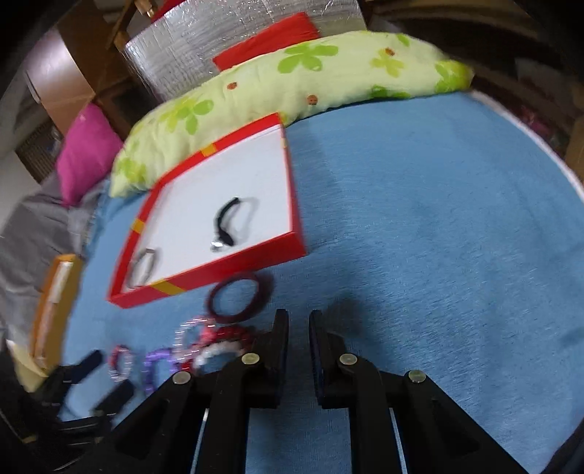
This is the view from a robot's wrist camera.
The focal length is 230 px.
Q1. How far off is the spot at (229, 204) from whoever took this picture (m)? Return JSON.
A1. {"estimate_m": 0.233}

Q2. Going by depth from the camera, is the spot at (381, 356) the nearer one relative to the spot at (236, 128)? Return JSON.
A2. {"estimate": true}

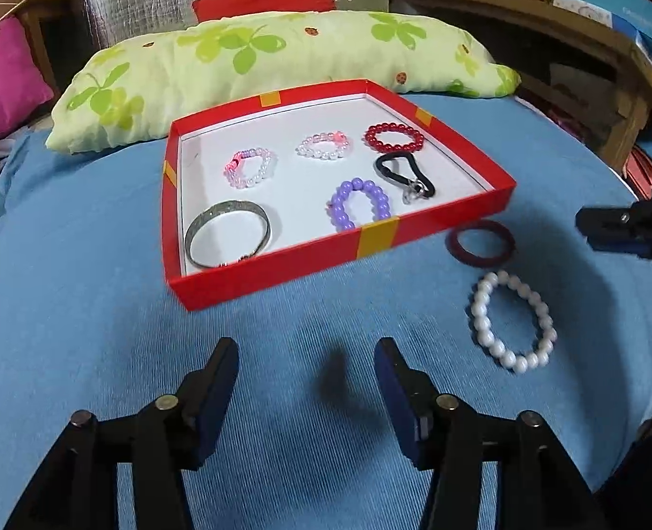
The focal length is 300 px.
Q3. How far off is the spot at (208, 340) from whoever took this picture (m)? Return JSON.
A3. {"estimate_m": 0.159}

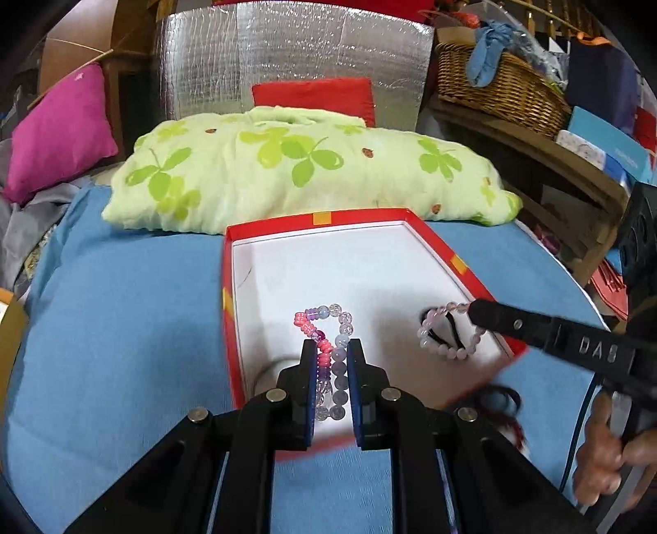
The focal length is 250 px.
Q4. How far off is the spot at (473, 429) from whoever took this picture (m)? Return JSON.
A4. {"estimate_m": 0.058}

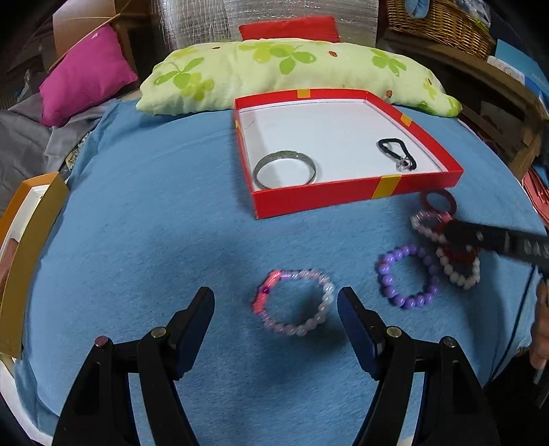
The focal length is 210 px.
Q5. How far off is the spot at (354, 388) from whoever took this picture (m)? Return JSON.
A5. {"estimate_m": 0.106}

